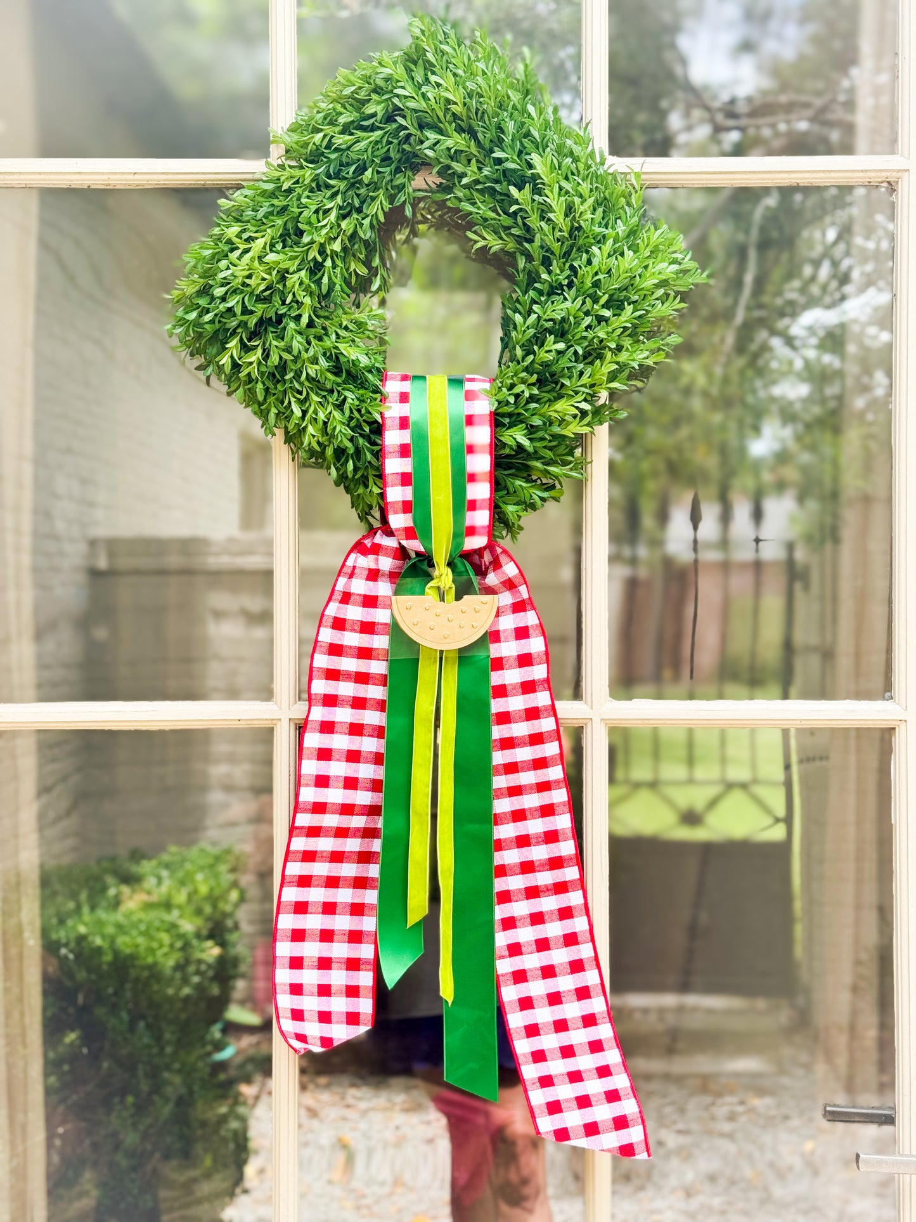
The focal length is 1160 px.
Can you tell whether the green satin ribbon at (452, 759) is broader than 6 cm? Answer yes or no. yes
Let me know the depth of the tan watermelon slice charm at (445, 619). approx. 101.8 cm
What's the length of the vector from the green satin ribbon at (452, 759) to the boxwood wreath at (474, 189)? approx. 52.1 cm
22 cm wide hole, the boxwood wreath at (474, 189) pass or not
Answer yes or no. no
